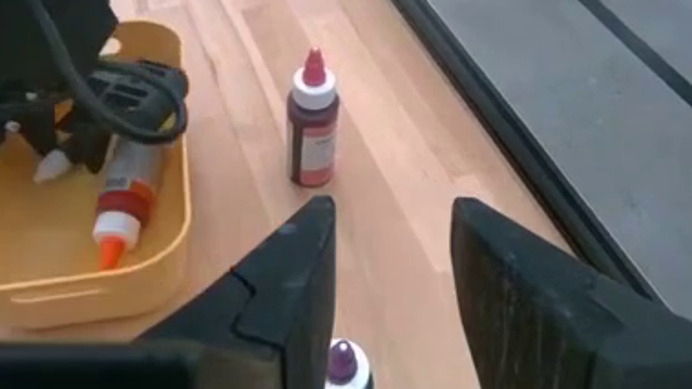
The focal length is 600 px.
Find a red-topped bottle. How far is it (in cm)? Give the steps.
Position in the image: (314, 103)
Endpoints: (289, 116), (336, 116)
Apparent size = 336 − 289 = 47 px
Actual size ≈ 3.1 cm
Depth = focal length × actual size / apparent size = 600 × 3.1 / 47 = 39.6 cm
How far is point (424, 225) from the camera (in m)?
0.43
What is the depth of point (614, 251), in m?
0.40
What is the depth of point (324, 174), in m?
0.44
